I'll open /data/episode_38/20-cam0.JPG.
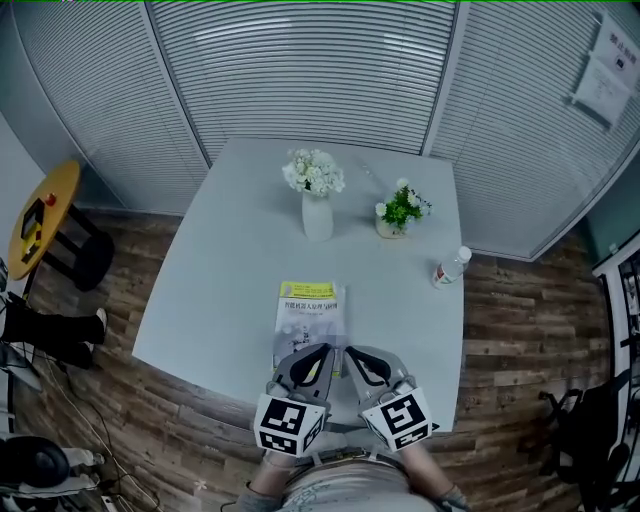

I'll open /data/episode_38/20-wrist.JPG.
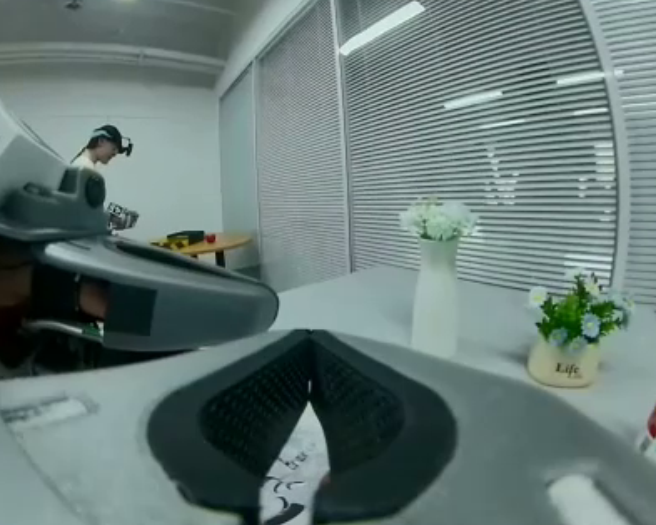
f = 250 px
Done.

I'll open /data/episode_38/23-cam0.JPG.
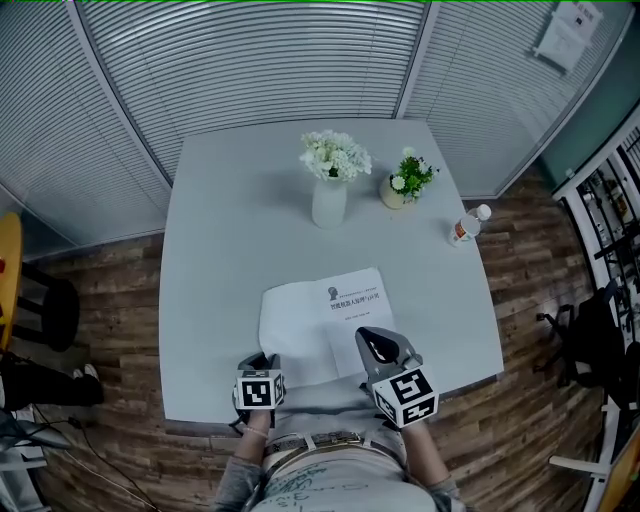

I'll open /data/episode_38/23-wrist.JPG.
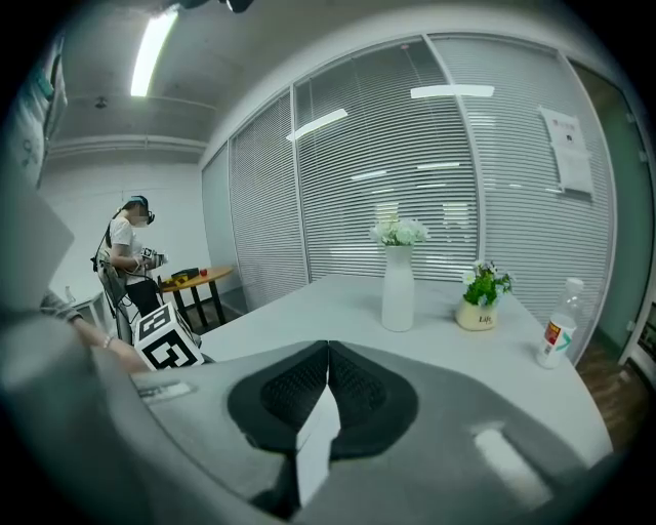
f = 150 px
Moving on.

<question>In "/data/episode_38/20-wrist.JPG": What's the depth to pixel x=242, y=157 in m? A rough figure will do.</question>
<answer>2.3</answer>
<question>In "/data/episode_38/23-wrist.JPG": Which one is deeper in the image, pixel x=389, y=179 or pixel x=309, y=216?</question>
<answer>pixel x=309, y=216</answer>
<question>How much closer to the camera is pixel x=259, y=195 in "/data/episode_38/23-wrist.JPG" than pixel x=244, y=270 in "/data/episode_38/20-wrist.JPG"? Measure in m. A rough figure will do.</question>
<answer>1.3</answer>
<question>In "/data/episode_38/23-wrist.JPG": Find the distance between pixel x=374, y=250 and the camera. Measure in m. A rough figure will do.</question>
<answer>0.9</answer>
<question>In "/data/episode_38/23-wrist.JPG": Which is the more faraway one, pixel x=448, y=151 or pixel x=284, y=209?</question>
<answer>pixel x=284, y=209</answer>
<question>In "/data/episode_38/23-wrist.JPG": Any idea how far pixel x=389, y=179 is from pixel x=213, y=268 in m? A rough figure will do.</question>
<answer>2.2</answer>
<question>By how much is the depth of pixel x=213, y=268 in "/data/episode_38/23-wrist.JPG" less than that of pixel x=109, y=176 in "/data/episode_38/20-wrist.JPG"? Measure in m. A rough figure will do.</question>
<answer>0.5</answer>
